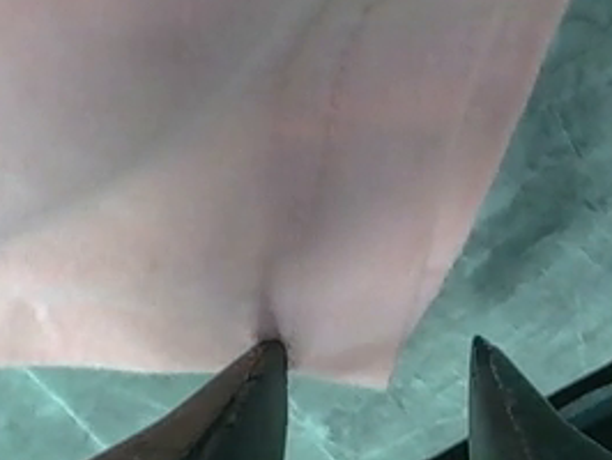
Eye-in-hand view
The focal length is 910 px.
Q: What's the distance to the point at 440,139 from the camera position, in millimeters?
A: 123 millimeters
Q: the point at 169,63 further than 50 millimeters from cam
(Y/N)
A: Y
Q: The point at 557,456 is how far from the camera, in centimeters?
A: 9.4 centimeters
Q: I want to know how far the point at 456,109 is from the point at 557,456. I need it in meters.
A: 0.048 meters
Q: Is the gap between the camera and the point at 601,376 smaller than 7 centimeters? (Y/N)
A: N
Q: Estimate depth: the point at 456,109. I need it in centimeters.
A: 12.0 centimeters
